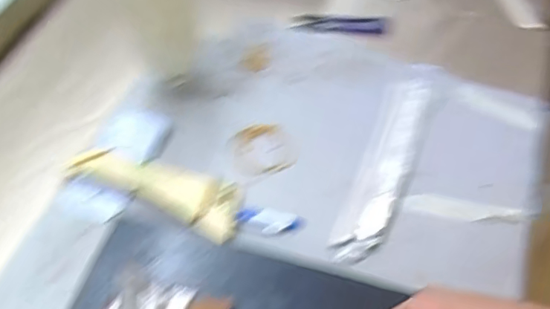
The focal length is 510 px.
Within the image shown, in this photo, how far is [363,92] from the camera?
0.51m

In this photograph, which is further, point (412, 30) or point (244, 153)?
point (412, 30)

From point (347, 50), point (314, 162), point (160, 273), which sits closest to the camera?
point (160, 273)

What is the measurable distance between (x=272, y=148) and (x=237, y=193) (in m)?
0.06

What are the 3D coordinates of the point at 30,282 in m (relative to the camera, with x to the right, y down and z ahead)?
(-0.193, 0.101, 0.401)

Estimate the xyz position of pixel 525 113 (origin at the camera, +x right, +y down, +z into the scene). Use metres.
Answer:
(0.244, -0.040, 0.493)

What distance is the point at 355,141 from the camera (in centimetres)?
47.5

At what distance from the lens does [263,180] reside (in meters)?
0.45

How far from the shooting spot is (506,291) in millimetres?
416

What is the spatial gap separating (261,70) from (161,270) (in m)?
0.23

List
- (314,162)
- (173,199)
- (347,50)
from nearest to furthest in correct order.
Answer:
(173,199) < (314,162) < (347,50)

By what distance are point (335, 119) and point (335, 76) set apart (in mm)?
55

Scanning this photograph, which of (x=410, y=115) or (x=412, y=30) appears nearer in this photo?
(x=410, y=115)

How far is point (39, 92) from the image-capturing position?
467 millimetres

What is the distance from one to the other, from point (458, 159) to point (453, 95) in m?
0.07

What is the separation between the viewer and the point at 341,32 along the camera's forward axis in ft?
1.81

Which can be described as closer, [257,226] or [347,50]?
[257,226]

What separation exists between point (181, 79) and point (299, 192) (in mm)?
159

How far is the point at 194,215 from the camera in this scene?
40.7 centimetres

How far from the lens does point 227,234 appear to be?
15.88 inches

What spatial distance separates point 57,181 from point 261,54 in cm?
23.4

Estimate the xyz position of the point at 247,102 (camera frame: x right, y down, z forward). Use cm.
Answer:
(-2.7, -5.0, 49.5)

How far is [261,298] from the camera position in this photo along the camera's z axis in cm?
37.3
